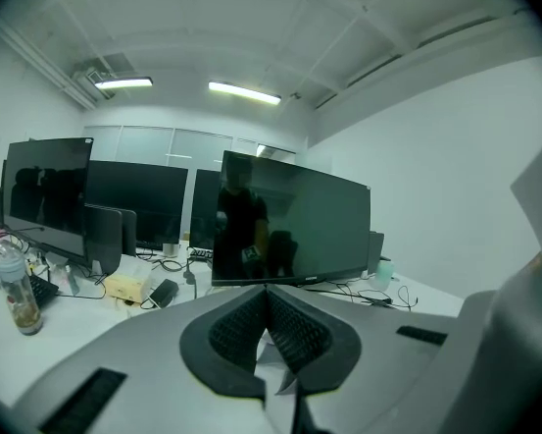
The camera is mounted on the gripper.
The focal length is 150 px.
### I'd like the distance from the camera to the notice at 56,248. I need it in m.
Not in frame

### How far away does the monitor at 290,220 sit from the point where this was shot, in m?
0.45

### How do the surface at 391,152 and the surface at 274,278 compare, which is closer to the camera?
surface at 274,278

